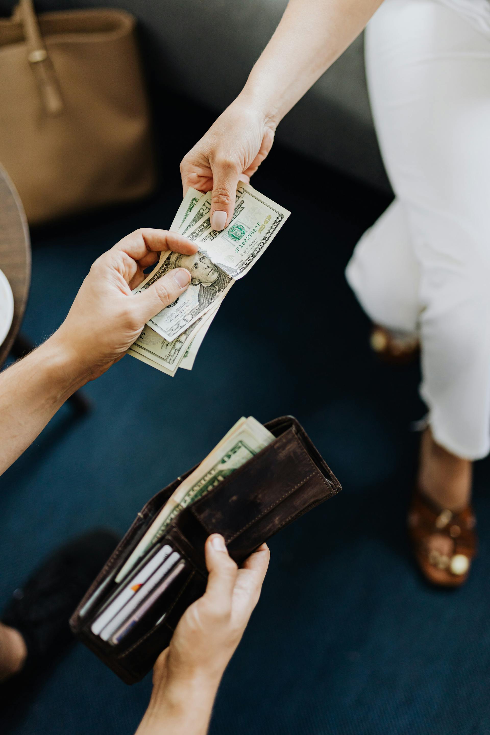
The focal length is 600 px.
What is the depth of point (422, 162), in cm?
58.8
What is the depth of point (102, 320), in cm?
41.9
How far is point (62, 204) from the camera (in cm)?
88.3
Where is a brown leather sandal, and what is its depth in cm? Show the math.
Location: (448, 528)
Edges: (417, 489), (460, 586)
Apparent size = sqrt((460 - 417)**2 + (586 - 489)**2) = 106 px
Real size ~ 13.5 cm
Depth = focal length * real size / apparent size = 600 * 13.5 / 106 = 76.4 cm
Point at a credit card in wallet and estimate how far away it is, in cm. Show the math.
Location: (130, 589)
Edges: (92, 631), (169, 546)
Apparent size = sqrt((169 - 92)**2 + (631 - 546)**2) = 115 px
Real size ~ 7.9 cm
Depth = focal length * real size / apparent size = 600 * 7.9 / 115 = 41.2 cm
